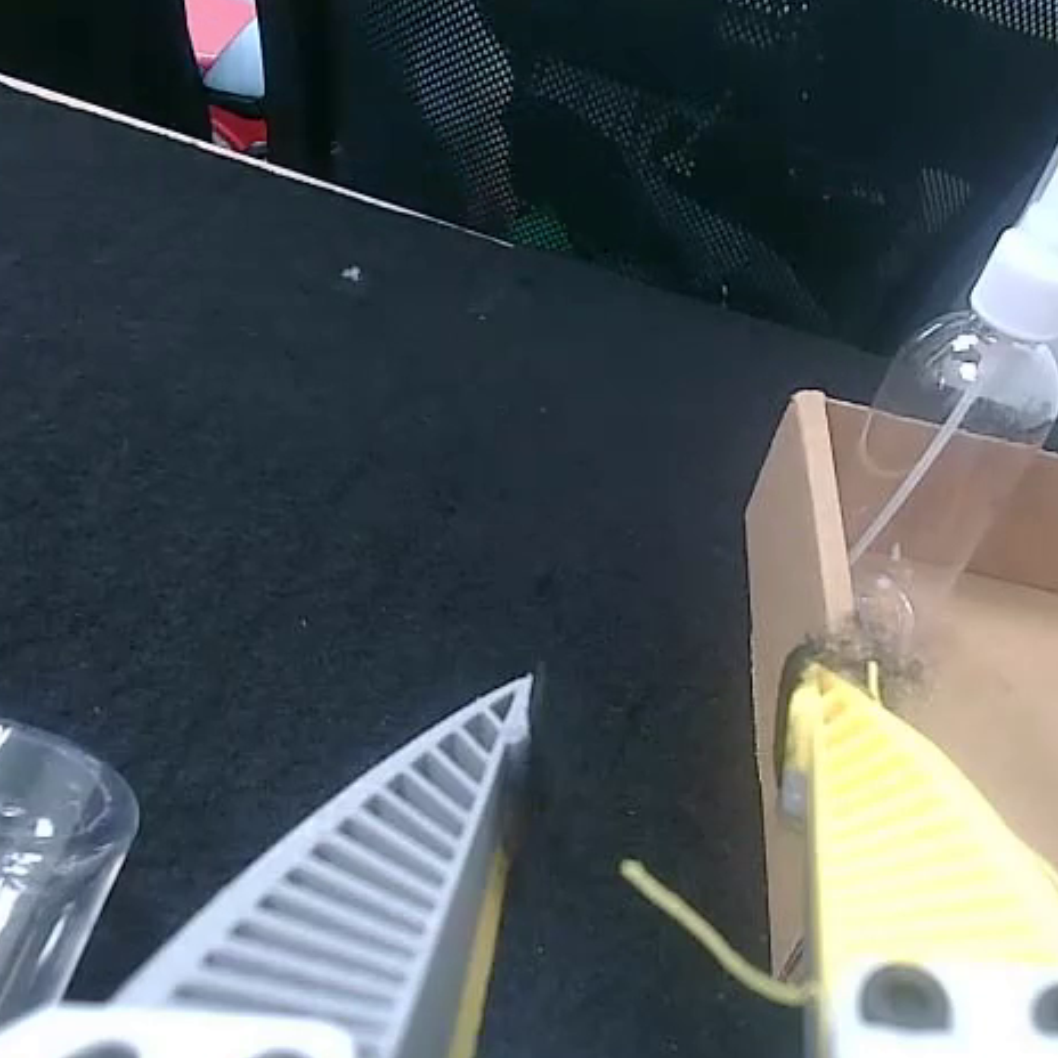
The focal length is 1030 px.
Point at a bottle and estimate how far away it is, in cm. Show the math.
Position in the image: (929, 484)
Opposite edges: (911, 339), (1050, 423)
Size in the image = sqrt((1050 - 911)^2 + (423 - 339)^2) = 162 px
Physical size: about 4.0 cm
Distance from the camera = focal length * physical size / size in the image = 1030 * 4.0 / 162 = 25.4 cm
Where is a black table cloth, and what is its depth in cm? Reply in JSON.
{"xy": [315, 466], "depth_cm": 30.7}
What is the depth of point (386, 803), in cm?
10.9
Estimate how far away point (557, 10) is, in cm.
54.8
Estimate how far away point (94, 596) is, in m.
0.254
